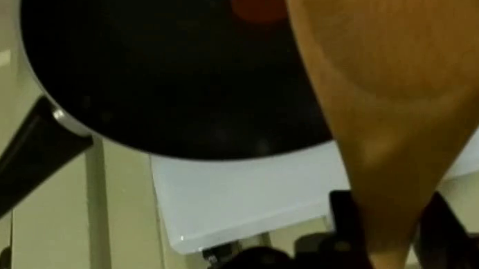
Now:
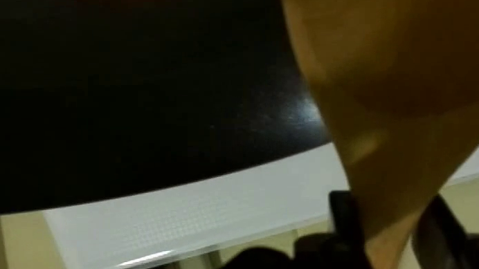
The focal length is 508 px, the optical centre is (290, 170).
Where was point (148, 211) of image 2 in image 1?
[227, 197]
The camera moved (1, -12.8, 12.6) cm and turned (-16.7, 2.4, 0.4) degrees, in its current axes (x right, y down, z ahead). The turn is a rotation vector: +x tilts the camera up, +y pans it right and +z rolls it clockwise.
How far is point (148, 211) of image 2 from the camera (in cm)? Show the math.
Same point in image 1: (227, 197)
Lens distortion: small
Without the rotation = (227, 197) rotated by (16.7, -2.4, -0.4) degrees = (203, 47)
Parallax in y = 47 − 211 = -164 px
Pixels from centre = 47 − 170 = -123 px
Depth = (focal length × move down − pixels from centre × move ahead) ÷ parallax = (508 × (-12.8) − (-123) × 12.6) ÷ (-164) = (-6502.4 − (-1549.8)) ÷ (-164) = -4952.6 ÷ (-164) = 30.2 cm
